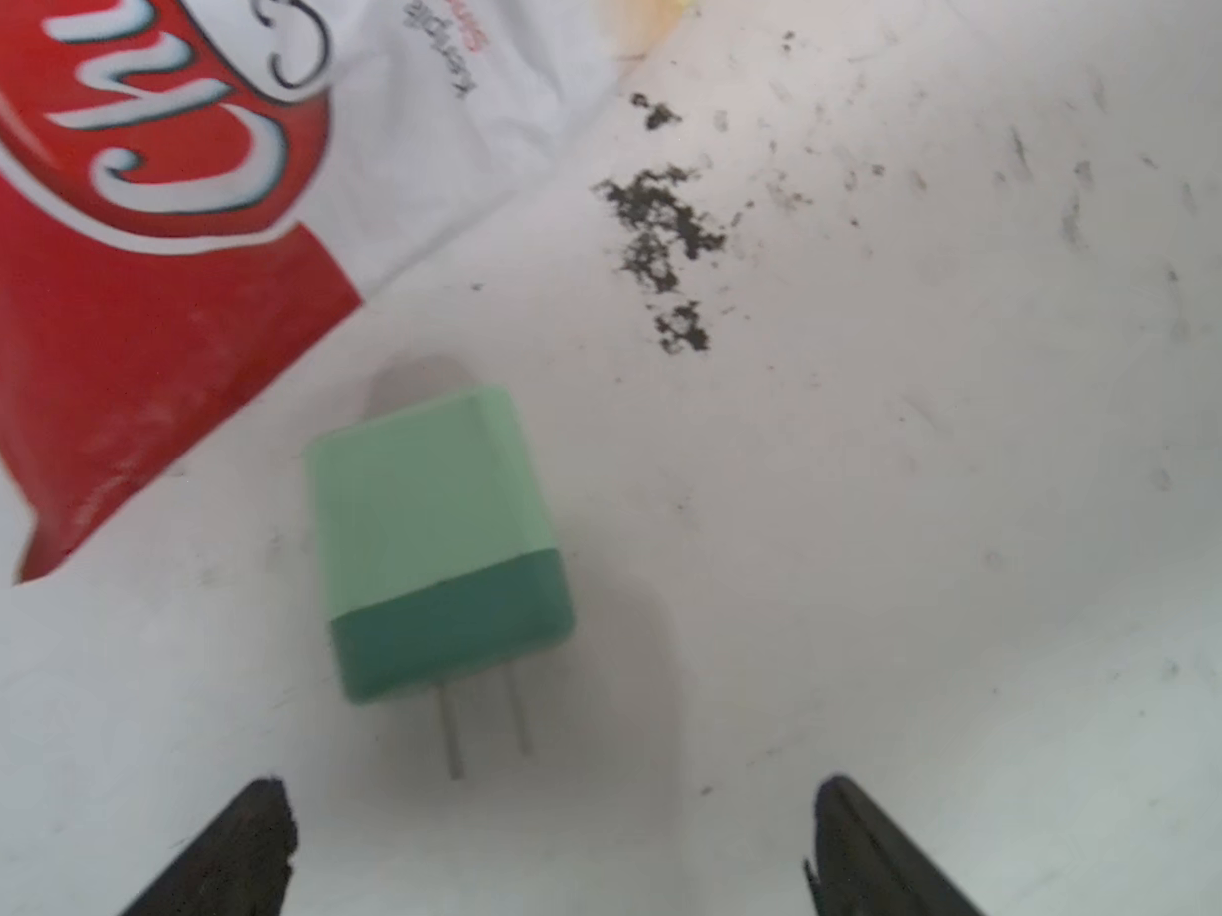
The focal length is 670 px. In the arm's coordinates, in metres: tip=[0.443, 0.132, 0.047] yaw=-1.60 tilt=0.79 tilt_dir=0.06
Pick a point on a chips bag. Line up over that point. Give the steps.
Chips bag: pixel (93, 149)
Going straight down, the gripper lands at: (561, 771)
Gap right in the picture ≈ -0.090 m
Gap up in the picture ≈ 0.111 m
Picture right, in the arm's axes = (cos(yaw), sin(yaw)) = (cos(-1.60), sin(-1.60)) = (-0.029, -1.000)
Picture up, in the arm's axes = (-sin(yaw), cos(yaw)) = (1.000, -0.029)
Move = gap right × picture right + gap up × picture up = -0.090 × (-0.029, -1.000) + 0.111 × (1.000, -0.029) = (0.114, 0.087) m
New position = tip + move = (0.443, 0.132) + (0.114, 0.087) = (0.557, 0.219) m
Distance to move = √(0.114² + 0.087²) = 0.143 m
Lined up before moving (within 0.02 m)? 0.143 ≥ 0.02, so no
